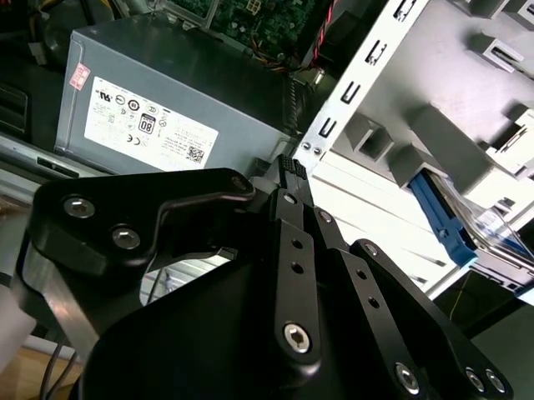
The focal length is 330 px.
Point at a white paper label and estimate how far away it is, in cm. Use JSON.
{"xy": [127, 122], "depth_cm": 20.3}
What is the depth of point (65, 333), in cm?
7.1
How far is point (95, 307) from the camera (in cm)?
6.7
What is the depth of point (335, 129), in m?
0.183
